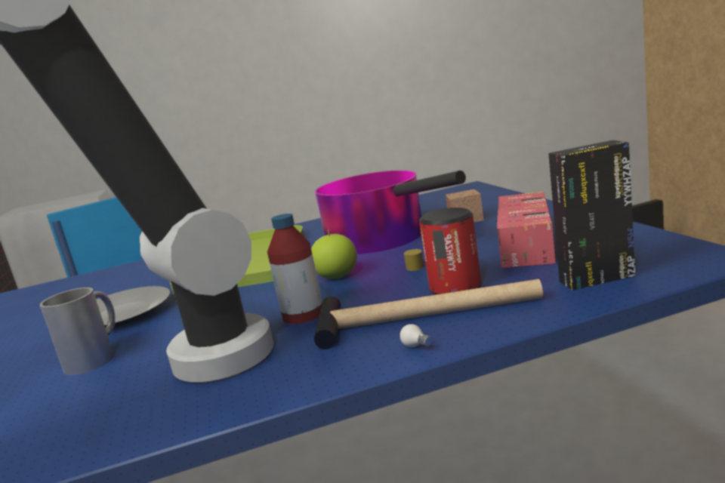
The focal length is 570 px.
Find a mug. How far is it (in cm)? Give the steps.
Pixel: (79, 329)
Opposite edges: (70, 290), (98, 367)
Size in the image = sqrt((98 - 70)^2 + (367 - 290)^2) = 82 px
True size ≈ 11.7 cm
Depth = focal length * true size / size in the image = 570 * 11.7 / 82 = 81.3 cm
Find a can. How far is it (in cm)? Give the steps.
Pixel: (450, 250)
Opposite edges: (425, 254), (476, 246)
Size in the image = sqrt((476 - 425)^2 + (254 - 246)^2) = 52 px
True size ≈ 7.1 cm
Depth = focal length * true size / size in the image = 570 * 7.1 / 52 = 77.8 cm
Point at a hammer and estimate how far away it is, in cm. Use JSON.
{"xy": [417, 308], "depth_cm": 73.3}
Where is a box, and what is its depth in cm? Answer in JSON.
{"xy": [525, 230], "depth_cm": 83.8}
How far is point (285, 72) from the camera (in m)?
3.482
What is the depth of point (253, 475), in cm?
178.6
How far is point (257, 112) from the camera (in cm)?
358.4
